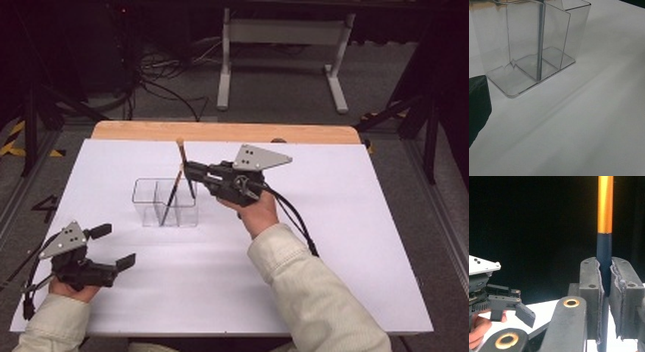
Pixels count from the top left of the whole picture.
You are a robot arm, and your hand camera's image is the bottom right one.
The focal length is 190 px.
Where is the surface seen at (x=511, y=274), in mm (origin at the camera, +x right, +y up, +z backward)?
(-263, -64, -1181)

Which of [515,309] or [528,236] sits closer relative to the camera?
[515,309]

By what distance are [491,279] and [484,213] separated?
37.3cm

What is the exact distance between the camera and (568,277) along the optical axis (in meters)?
1.236

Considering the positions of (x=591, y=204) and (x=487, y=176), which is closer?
(x=487, y=176)

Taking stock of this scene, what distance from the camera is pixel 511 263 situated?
115.9 centimetres

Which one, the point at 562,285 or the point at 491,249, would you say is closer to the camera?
the point at 491,249

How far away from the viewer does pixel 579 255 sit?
1197 mm

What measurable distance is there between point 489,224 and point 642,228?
95.1 centimetres

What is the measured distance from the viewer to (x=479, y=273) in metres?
0.272

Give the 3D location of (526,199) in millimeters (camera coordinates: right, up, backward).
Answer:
(-160, 347, -1048)

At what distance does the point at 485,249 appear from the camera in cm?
111.6

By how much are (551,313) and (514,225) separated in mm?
761

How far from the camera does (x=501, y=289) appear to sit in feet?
1.060

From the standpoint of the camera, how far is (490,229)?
3.546 feet

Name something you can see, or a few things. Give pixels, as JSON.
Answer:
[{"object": "brush", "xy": [605, 206]}]

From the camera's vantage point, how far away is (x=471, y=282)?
0.270m

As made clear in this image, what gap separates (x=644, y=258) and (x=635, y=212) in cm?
33.8
